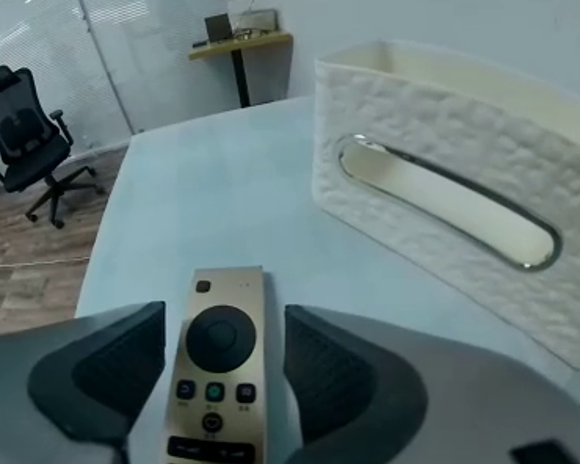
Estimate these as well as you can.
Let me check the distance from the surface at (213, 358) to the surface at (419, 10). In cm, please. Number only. 71.0
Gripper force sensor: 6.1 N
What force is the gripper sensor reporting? 6.1 N
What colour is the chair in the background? Black
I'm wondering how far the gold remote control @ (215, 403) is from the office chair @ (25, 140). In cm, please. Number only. 206.6
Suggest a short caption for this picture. Gripper reaching for a remote control
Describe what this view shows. A gripper's two dark-padded fingers are positioned on either side of a remote control lying on a pale table. A white textured container with an oval opening in its side stands to the right. In the background there is a black office chair on a wood-look floor and a small wooden-topped table or shelf by the wall.
